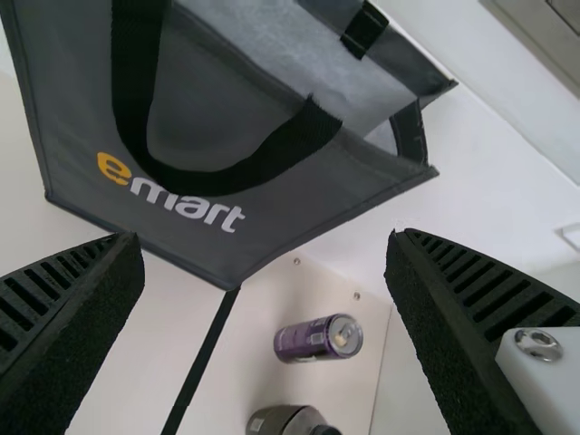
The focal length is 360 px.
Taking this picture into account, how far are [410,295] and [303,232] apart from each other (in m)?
0.267

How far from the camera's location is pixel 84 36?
22.6 cm

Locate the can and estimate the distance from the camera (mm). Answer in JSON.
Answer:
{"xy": [304, 340], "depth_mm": 487}

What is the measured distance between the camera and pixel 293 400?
1.786 feet

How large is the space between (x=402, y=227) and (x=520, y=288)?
0.447 m

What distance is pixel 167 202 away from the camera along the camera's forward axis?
366 mm

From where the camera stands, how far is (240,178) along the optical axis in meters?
0.293

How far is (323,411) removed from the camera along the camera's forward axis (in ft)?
1.841

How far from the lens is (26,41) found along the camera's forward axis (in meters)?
0.245

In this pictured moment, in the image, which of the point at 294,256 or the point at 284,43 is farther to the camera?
the point at 294,256

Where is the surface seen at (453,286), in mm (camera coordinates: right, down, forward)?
(39, 16, 84)

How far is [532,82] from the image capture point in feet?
1.489

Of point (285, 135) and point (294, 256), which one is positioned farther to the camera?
point (294, 256)

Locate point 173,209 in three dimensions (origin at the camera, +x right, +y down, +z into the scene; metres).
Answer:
(-0.124, -0.008, 0.377)

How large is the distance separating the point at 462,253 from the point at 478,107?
0.973ft

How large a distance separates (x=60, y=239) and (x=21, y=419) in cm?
48.5

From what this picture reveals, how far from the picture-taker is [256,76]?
21.5 centimetres
